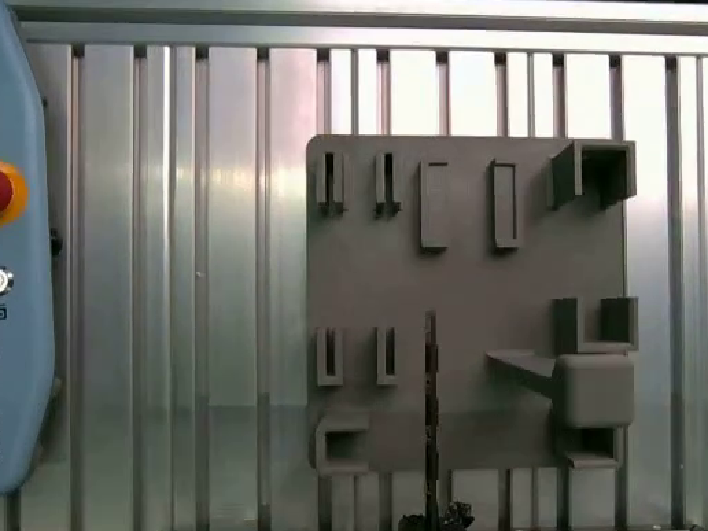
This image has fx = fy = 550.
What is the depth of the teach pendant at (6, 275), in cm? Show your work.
Real span ≈ 27.8 cm
Edges: (6, 7), (6, 493)
Apparent span = 493 − 7 = 486 px
Depth = focal length × real span ÷ apparent span = 550 × 27.8 ÷ 486 = 31.5 cm
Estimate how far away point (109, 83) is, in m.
0.349
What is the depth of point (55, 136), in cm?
34.4
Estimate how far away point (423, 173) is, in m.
0.342
